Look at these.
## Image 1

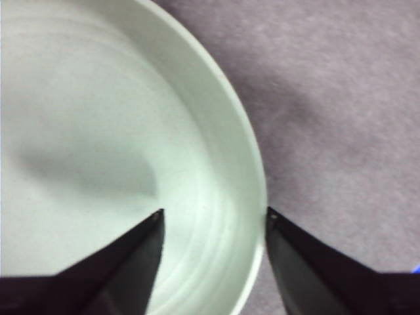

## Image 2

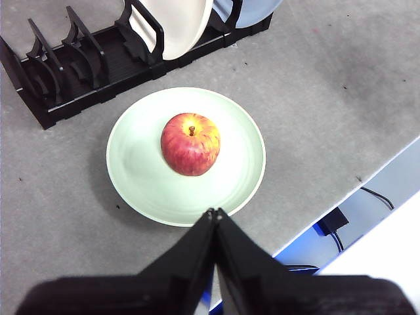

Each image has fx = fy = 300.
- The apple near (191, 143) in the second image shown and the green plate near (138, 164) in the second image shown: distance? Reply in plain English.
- The 3D distance between the apple near (191, 143) in the second image shown and the green plate near (138, 164) in the second image shown comes to 9.1 cm.
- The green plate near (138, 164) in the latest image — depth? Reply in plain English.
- The green plate near (138, 164) in the latest image sits 38.5 cm from the camera.
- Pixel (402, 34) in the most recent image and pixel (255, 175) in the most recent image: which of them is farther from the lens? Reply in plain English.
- Comparing how far pixel (402, 34) in the most recent image and pixel (255, 175) in the most recent image are from the camera, the farther is pixel (402, 34) in the most recent image.
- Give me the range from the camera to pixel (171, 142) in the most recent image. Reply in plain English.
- Pixel (171, 142) in the most recent image has a depth from the camera of 33.6 cm.
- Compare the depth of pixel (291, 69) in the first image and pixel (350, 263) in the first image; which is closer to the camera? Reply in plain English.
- In the depth comparison of pixel (291, 69) in the first image and pixel (350, 263) in the first image, the closer one is pixel (350, 263) in the first image.
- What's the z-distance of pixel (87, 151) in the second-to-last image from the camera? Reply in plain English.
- The camera is separated from pixel (87, 151) in the second-to-last image by 15.0 cm.
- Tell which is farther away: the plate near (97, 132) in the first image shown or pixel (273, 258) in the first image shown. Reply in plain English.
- Of the plate near (97, 132) in the first image shown and pixel (273, 258) in the first image shown, the camera is farther from the plate near (97, 132) in the first image shown.
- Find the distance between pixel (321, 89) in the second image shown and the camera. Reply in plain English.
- The camera sees pixel (321, 89) in the second image shown at a depth of 47.4 cm.
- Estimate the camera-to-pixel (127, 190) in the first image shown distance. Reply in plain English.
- The distance from the camera to pixel (127, 190) in the first image shown is 15.2 cm.
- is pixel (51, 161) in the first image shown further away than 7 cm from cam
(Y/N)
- Y
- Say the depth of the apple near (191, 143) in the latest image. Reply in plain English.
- The apple near (191, 143) in the latest image is at a depth of 33.4 cm.
